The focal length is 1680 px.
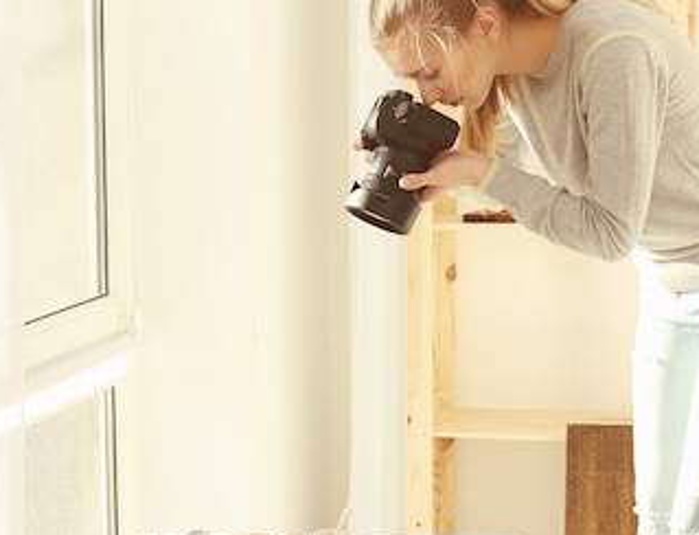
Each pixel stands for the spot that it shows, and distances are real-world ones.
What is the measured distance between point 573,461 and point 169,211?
3.34 ft

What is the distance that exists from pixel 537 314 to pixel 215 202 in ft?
3.39

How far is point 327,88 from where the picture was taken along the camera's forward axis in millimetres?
3674

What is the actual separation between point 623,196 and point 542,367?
171 cm

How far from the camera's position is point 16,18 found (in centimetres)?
194

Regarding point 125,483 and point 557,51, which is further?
point 125,483

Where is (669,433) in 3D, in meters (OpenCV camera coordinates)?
(0.48, 0.25, 2.54)

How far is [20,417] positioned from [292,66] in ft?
5.07

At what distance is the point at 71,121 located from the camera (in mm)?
2881

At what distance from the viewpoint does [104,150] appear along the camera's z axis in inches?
118

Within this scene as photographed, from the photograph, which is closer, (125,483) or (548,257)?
(125,483)

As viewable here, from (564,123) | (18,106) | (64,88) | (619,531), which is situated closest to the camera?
(18,106)

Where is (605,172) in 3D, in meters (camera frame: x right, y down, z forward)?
(0.32, -0.12, 2.11)

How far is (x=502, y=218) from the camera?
354cm

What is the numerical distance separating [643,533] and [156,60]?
119 centimetres

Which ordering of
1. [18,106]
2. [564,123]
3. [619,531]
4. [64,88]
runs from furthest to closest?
[619,531] > [64,88] > [564,123] > [18,106]

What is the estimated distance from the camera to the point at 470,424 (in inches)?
143

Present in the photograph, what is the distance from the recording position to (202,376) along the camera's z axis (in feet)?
10.00

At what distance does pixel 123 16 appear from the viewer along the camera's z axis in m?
2.98

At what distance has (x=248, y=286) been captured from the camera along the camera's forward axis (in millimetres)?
3014

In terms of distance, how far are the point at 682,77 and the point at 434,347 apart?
4.98 ft

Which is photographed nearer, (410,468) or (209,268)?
(209,268)

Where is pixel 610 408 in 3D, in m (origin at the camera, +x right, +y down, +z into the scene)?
(0.58, 0.32, 3.77)
